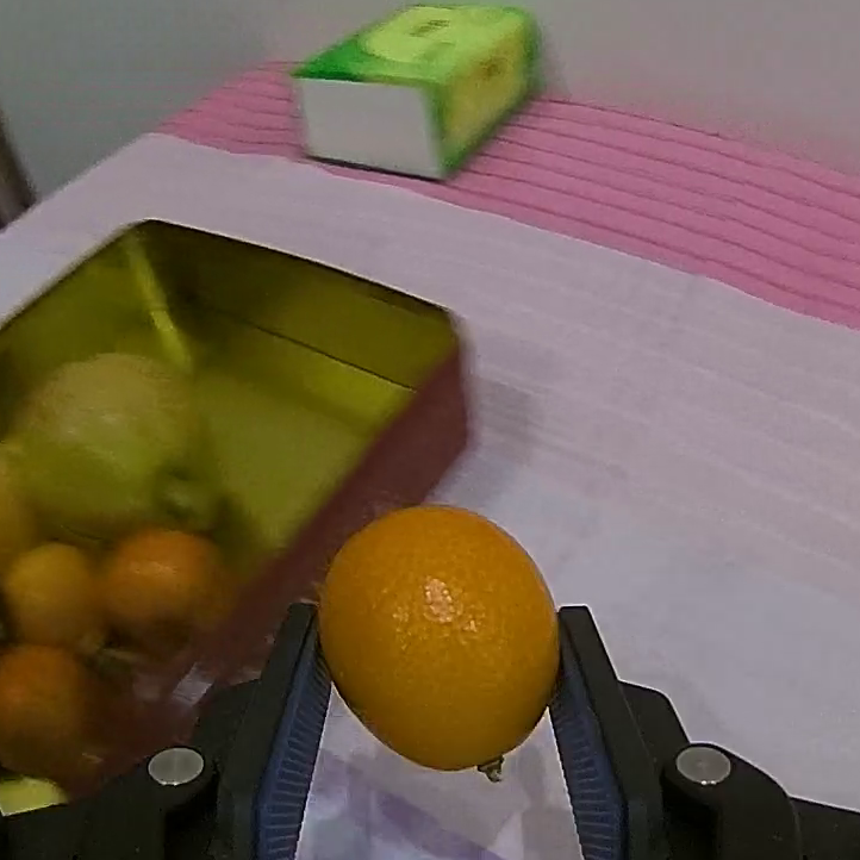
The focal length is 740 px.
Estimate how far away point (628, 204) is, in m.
0.352
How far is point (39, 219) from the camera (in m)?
0.419
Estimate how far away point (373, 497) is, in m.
0.221
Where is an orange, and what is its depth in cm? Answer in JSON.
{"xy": [436, 611], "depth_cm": 9.9}
